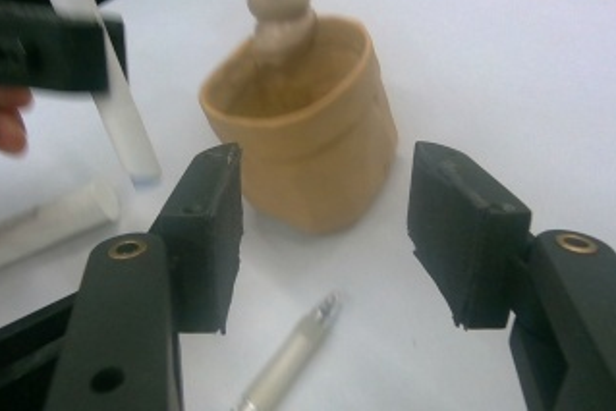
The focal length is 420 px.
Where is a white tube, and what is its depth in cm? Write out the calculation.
Pixel: (37, 228)
Opposite edges: (28, 210), (44, 248)
Span in pixels = √((44 - 28)² + (248 - 210)²) = 41 px
True span ≈ 2.3 cm
Depth = focal length × true span / span in pixels = 420 × 2.3 / 41 = 23.6 cm
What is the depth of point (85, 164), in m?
0.292
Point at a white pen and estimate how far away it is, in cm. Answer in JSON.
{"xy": [271, 386], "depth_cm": 16.2}
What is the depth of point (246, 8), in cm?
39.9
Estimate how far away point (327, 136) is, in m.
0.159
